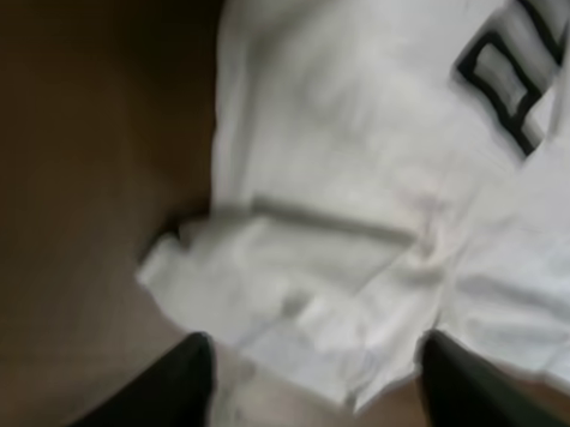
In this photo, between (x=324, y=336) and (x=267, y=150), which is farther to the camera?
(x=324, y=336)

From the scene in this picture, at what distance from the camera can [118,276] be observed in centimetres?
20.8

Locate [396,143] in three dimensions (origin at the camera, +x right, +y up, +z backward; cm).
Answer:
(6.6, 4.2, -22.7)

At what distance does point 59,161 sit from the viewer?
19.5 cm

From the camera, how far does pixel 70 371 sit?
21.0cm

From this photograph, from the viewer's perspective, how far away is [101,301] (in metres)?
0.209

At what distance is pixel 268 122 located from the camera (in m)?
0.212

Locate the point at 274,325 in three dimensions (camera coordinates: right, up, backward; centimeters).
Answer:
(-0.6, -6.5, -22.7)

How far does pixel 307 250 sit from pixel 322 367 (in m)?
0.076

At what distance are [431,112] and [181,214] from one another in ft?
0.513

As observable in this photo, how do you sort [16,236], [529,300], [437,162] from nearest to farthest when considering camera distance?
1. [16,236]
2. [437,162]
3. [529,300]

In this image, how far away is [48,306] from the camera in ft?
0.668

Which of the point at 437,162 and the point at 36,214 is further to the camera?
the point at 437,162

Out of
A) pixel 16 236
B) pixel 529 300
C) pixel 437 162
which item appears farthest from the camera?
pixel 529 300

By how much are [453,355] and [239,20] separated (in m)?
0.188

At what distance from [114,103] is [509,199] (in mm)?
242

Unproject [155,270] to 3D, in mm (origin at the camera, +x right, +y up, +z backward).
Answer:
(-67, -30, -209)

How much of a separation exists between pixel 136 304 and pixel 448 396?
0.177 metres

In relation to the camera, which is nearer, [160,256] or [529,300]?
[160,256]

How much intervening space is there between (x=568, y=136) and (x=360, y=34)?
0.164 meters

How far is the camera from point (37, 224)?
0.197 metres

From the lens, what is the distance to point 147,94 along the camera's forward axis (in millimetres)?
199

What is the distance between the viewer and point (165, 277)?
210mm
